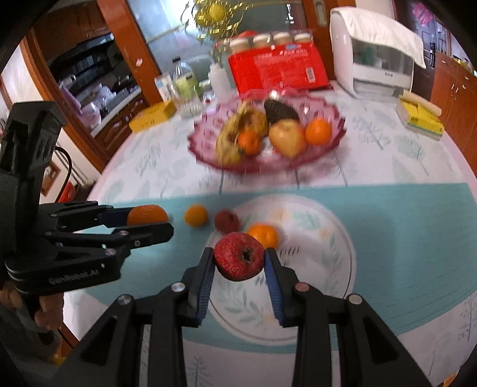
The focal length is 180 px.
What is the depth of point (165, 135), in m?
0.488
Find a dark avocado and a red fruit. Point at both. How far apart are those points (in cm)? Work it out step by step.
Dark avocado: at (277, 110), depth: about 28.8 cm
Red fruit: at (239, 255), depth: about 10.4 cm
Difference across the image: about 20.9 cm
Depth difference = 28.8 - 10.4 = 18.4 cm
Distance = sqrt(difference across the image^2 + depth difference^2) = sqrt(20.9^2 + 18.4^2) = 27.8 cm
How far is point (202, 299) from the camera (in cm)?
7.4
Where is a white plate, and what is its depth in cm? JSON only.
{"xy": [317, 247], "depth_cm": 21.1}
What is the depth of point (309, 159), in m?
0.203
